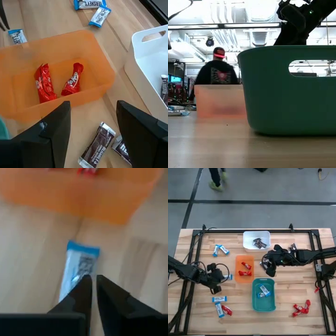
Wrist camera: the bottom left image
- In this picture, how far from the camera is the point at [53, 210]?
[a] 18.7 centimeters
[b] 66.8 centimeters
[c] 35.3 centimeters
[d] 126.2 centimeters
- a
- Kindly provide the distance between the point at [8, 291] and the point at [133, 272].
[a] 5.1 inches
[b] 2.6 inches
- a
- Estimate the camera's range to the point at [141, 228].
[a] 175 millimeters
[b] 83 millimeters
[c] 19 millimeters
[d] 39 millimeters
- a
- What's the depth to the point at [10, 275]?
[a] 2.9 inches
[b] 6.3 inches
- b
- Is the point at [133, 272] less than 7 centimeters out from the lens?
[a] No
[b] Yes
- a
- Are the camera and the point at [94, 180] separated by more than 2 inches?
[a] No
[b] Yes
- b
